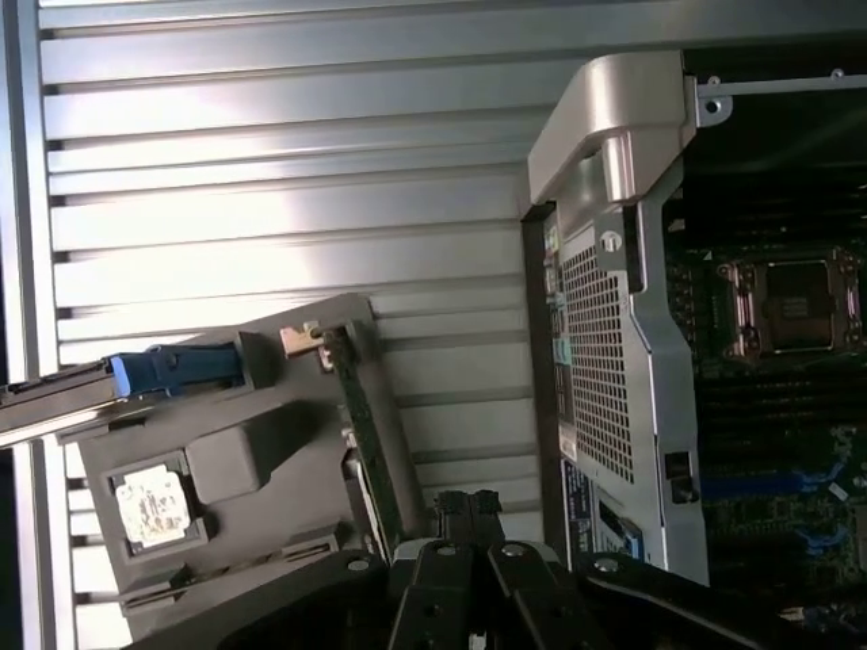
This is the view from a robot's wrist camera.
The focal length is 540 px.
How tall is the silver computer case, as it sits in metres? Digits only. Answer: 0.166
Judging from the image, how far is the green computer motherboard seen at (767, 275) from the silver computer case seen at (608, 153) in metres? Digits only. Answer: 0.209
